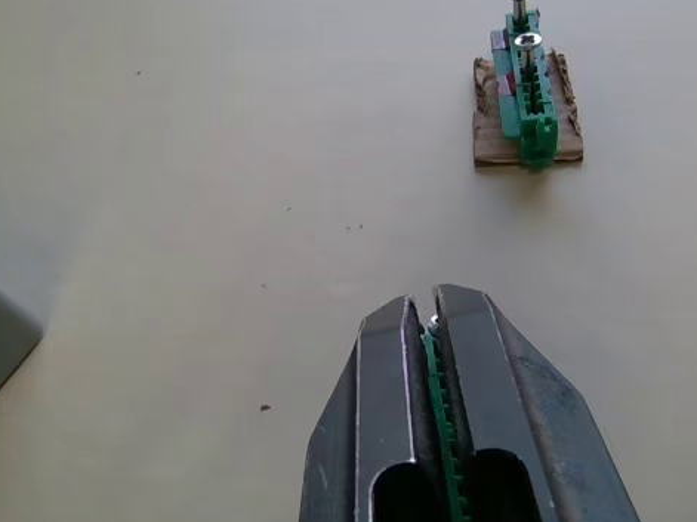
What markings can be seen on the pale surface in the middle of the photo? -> It has a few small dark specks scattered across it.
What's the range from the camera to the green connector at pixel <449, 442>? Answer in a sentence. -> I'd estimate 2.6 inches.
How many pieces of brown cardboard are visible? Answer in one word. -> One
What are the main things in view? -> Dark gripper jaws, green plastic parts, screws, brown cardboard, a pale surface
